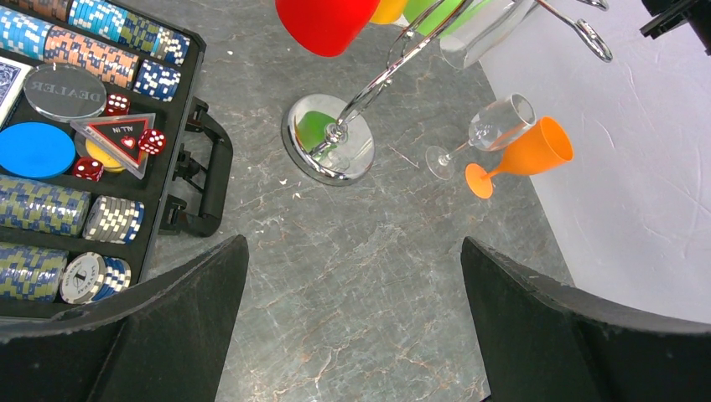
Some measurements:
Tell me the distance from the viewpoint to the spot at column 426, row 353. It's roughly 19.4 inches from the lens.
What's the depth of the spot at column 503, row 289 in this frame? That's 4.2 inches.
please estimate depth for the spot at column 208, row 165 16.0 inches from the camera.
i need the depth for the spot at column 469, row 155 28.5 inches, roughly.
